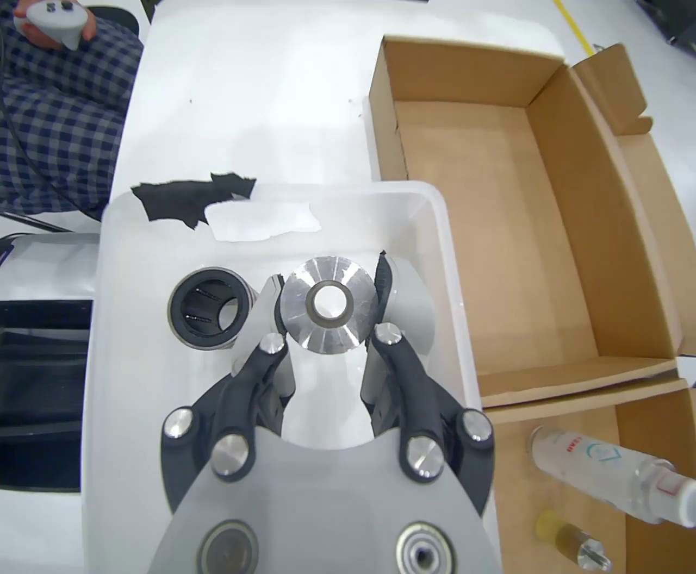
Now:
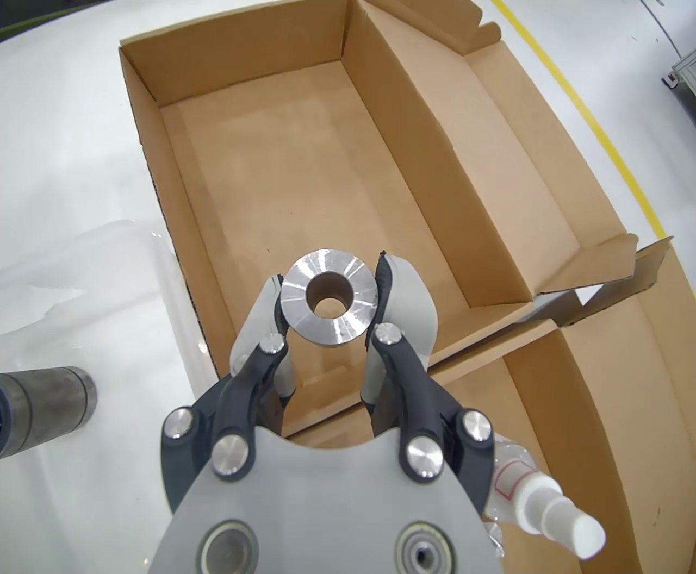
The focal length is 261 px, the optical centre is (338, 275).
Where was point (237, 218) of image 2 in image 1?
hidden
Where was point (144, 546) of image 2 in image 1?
hidden
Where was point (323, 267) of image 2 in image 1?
moved
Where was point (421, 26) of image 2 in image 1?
[600, 102]
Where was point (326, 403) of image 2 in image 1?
[512, 391]
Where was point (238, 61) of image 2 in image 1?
[454, 83]
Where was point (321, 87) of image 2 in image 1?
[506, 125]
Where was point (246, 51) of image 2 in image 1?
[464, 78]
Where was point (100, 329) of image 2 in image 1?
[286, 267]
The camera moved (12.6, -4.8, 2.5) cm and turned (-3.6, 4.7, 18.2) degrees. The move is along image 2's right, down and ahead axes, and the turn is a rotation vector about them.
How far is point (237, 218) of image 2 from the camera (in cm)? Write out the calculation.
Match in image 1: hidden, so can't triangulate
Depth by eye ≈ 23.3 cm
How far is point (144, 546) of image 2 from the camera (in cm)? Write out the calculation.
Match in image 1: hidden, so can't triangulate
Depth by eye ≈ 17.6 cm
